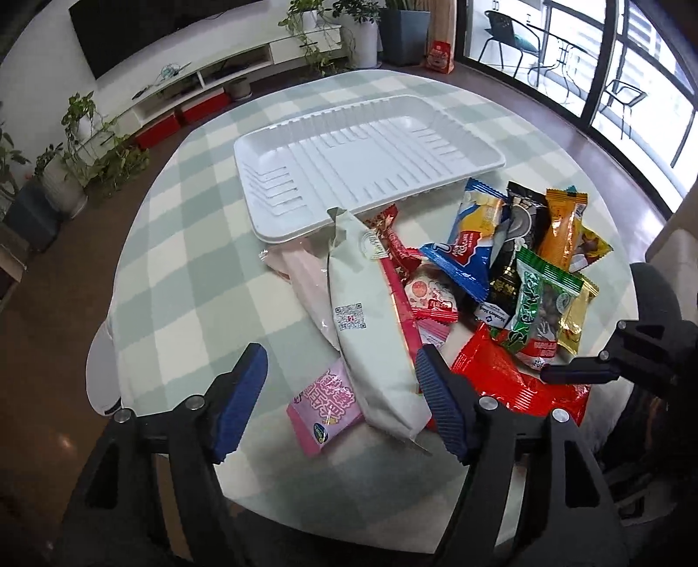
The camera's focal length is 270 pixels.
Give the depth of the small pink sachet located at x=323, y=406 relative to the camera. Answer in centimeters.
16 centimeters.
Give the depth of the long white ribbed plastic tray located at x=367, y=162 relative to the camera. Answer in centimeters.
30 centimeters.
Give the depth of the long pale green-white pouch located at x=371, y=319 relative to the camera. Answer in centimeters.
17 centimeters.
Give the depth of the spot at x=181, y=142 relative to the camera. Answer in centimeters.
145 centimeters.
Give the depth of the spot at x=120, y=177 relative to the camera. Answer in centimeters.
130 centimeters.
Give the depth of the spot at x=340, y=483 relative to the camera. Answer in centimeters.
15 centimeters.
